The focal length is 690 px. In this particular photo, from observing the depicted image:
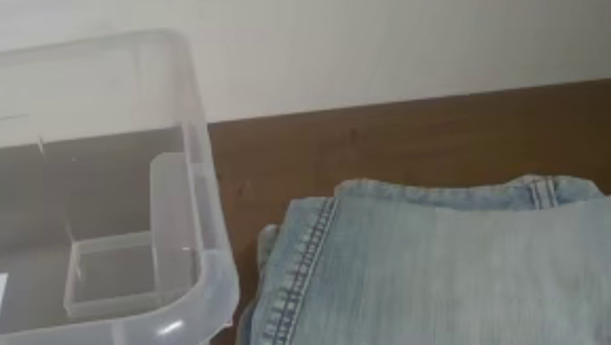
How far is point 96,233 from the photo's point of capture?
0.455m

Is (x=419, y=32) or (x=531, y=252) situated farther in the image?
(x=419, y=32)

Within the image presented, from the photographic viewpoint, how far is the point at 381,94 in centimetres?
65.8

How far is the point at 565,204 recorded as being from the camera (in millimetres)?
414

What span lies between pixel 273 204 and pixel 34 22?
0.273m

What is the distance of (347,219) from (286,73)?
29.3cm

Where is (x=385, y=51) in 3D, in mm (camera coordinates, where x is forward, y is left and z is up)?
(639, -69, 107)

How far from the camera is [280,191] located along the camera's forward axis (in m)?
0.517

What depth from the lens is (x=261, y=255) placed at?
41.7 cm

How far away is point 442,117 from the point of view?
0.623 metres

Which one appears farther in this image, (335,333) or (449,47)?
(449,47)

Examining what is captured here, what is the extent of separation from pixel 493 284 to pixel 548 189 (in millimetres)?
115

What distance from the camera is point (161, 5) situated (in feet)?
1.926

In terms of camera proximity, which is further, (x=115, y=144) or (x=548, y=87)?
(x=548, y=87)

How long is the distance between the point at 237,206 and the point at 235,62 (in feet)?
0.574

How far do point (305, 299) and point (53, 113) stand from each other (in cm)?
20.9

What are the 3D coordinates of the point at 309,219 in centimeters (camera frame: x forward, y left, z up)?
(36.8, -0.1, -2.5)

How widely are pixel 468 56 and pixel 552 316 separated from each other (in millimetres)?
371

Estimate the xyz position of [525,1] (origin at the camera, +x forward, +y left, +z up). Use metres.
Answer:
(0.638, -0.186, 0.148)

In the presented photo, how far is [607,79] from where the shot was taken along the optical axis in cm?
68.2

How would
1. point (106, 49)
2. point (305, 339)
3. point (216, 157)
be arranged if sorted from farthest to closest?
point (216, 157) > point (106, 49) > point (305, 339)

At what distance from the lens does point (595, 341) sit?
1.040 feet

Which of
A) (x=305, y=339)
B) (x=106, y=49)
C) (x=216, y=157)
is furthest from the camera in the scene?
(x=216, y=157)
